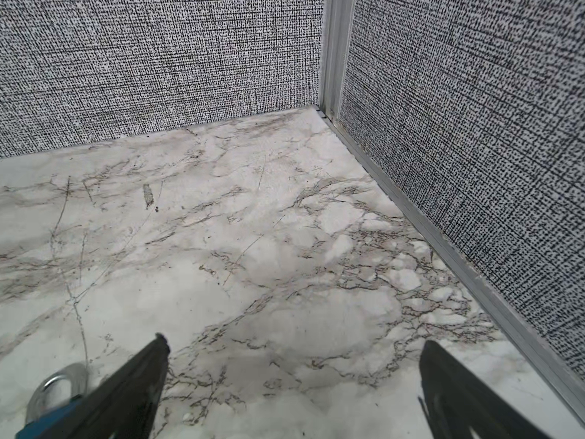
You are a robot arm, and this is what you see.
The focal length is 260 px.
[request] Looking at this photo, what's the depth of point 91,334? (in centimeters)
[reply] 22
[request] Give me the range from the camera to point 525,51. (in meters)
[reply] 0.21
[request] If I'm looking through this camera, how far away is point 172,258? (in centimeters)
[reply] 27
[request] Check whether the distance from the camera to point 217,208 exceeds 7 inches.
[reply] yes
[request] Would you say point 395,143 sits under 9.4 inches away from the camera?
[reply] no
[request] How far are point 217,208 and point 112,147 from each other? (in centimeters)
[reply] 22
